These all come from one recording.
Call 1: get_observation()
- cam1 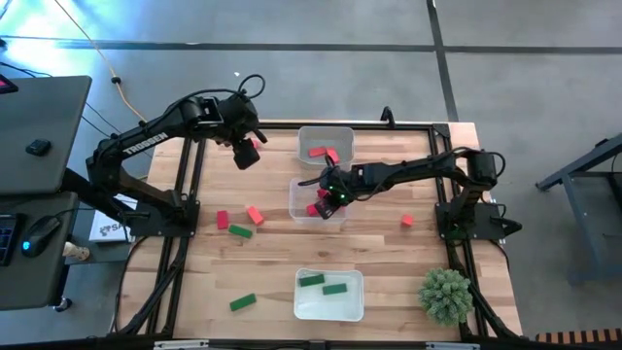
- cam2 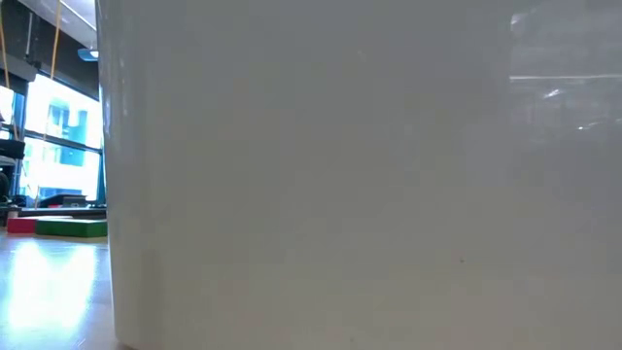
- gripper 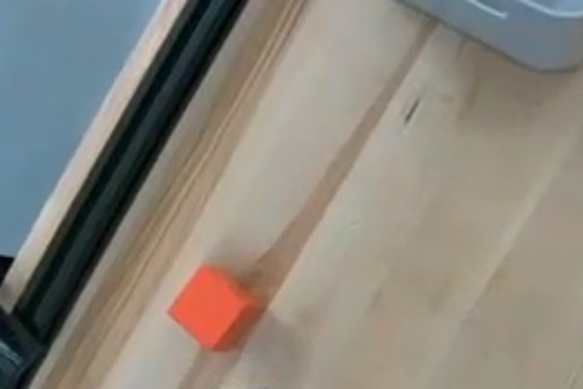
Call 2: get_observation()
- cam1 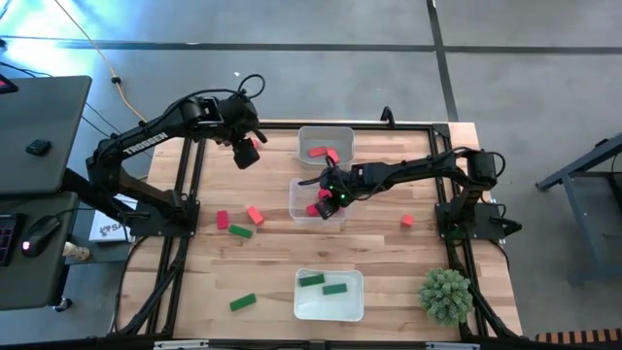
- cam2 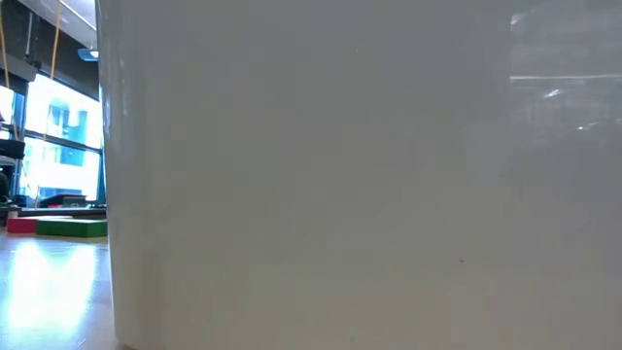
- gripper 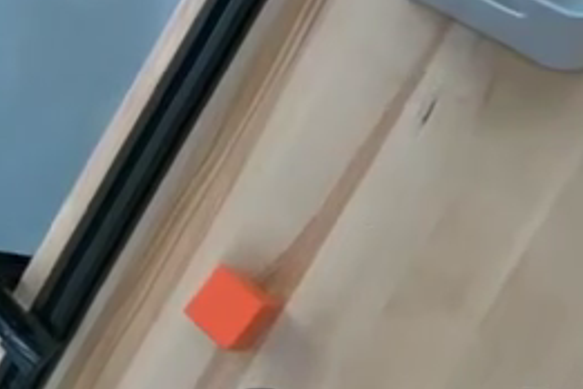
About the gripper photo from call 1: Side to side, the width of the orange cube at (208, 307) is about 3.7 centimetres.
